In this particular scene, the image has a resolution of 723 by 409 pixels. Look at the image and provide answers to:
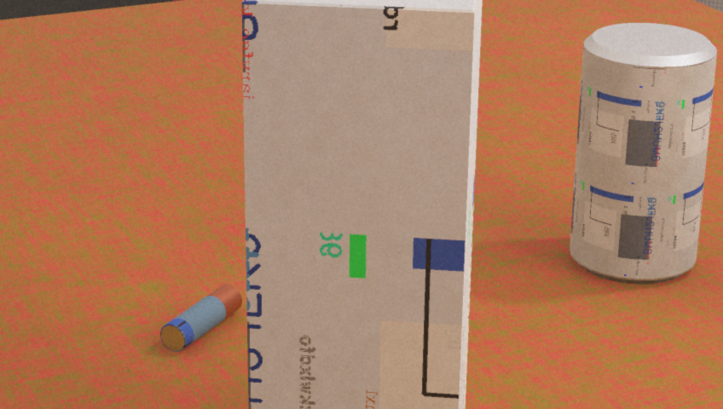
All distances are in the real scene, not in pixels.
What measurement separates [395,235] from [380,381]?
0.195 ft

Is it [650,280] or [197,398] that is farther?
[650,280]

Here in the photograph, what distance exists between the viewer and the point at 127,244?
0.87m

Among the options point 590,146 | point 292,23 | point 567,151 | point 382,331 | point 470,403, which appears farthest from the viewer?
point 567,151

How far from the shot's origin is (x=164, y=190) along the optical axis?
3.081ft

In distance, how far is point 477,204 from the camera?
36.40 inches

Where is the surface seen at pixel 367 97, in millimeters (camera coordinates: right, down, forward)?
(2, -37, 557)

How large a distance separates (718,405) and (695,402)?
10 millimetres

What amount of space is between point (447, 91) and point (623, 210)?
0.28m

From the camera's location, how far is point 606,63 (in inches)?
31.13

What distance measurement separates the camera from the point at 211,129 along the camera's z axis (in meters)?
1.04

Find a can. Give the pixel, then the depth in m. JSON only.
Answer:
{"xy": [641, 151], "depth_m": 0.797}

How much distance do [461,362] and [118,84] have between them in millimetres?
570

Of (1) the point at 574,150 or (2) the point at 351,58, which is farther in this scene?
(1) the point at 574,150

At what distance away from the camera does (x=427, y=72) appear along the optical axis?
1.809 feet

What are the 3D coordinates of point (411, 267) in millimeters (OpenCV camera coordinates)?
(18, 22, 580)

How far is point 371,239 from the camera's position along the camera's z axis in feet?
1.89

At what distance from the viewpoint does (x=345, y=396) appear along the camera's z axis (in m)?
0.60
